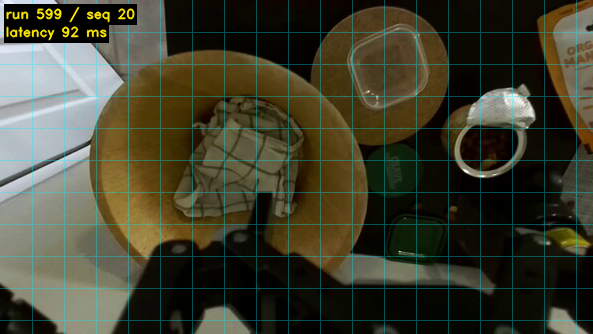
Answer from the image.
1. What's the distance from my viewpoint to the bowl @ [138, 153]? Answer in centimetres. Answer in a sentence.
From the look of it, the bowl @ [138, 153] is 42.2 centimetres from the camera.
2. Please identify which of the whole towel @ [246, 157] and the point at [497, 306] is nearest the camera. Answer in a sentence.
Looking at the whole towel @ [246, 157] and the point at [497, 306], what sits nearer the lens is the point at [497, 306].
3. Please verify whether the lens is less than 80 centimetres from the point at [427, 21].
yes
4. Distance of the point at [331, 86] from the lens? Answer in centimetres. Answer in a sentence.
Relative to the camera, the point at [331, 86] sits at a depth of 45.7 centimetres.
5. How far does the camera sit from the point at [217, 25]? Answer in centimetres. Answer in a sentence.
The point at [217, 25] sits 45.3 centimetres from the camera.
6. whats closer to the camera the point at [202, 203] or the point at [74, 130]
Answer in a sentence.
From the camera's viewpoint, the closer of the point at [202, 203] and the point at [74, 130] is the point at [202, 203].
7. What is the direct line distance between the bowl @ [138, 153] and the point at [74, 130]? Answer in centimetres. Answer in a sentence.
The straight-line distance between the bowl @ [138, 153] and the point at [74, 130] is 62.9 centimetres.
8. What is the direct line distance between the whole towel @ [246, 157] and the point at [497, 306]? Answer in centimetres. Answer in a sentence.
Going straight from the whole towel @ [246, 157] to the point at [497, 306] covers 40.1 centimetres.
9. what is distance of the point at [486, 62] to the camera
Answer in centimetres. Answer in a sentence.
From where the picture was taken, the point at [486, 62] is about 44.2 centimetres away.
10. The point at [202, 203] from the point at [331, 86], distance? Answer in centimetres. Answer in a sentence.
distance from the point at [202, 203] to the point at [331, 86] is roughly 24.6 centimetres
